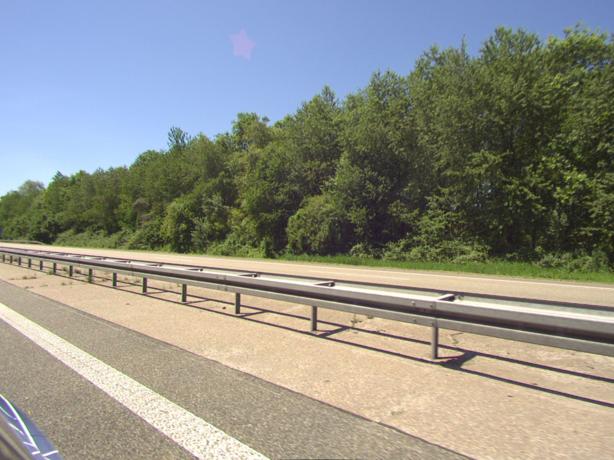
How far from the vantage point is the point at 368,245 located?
31836mm

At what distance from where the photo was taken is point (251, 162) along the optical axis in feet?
150

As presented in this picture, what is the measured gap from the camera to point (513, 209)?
2370 centimetres

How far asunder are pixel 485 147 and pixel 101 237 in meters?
77.1

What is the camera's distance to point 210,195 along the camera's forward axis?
5285cm

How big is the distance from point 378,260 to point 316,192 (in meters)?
13.8

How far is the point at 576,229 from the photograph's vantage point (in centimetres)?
2291

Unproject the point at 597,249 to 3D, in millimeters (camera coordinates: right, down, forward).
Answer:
(17322, 1141, 22092)

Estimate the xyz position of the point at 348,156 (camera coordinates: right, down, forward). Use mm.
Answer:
(3661, -6223, 33230)

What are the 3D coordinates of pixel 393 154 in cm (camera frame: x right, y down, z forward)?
(708, -602, 3111)

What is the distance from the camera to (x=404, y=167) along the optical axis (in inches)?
1437

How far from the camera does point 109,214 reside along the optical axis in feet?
260

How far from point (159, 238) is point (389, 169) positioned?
39.5 m

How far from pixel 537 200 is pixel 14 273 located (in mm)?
28128

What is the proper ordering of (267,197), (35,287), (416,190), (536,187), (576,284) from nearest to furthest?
1. (35,287)
2. (576,284)
3. (536,187)
4. (416,190)
5. (267,197)

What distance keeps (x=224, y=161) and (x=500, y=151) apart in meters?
37.1

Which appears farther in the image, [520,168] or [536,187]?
[520,168]

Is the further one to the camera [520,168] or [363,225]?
[363,225]

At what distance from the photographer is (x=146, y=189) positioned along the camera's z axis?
62.9 m

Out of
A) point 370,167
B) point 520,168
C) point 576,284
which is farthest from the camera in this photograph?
point 370,167

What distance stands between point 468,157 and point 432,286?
16683mm

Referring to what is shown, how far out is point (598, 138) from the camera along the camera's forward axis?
885 inches

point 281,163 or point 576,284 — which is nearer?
point 576,284
